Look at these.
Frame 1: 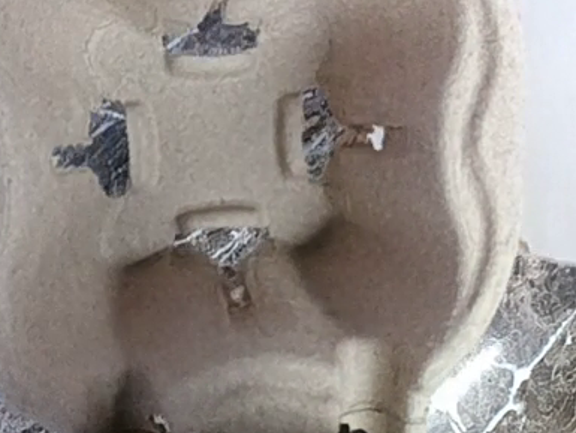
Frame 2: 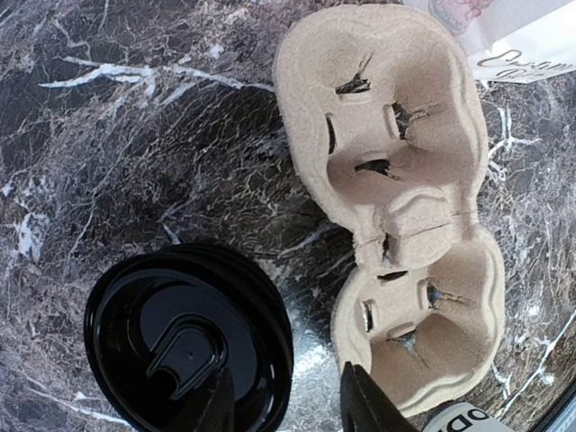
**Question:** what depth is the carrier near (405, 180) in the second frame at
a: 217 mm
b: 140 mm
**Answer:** b

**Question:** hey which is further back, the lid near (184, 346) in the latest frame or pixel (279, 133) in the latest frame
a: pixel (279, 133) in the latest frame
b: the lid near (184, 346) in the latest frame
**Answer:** a

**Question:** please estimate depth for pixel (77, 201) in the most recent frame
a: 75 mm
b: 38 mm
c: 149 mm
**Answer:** c

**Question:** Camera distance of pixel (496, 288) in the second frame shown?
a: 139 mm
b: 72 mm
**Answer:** a

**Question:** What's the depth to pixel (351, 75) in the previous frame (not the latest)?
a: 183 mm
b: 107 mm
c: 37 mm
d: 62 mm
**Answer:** b

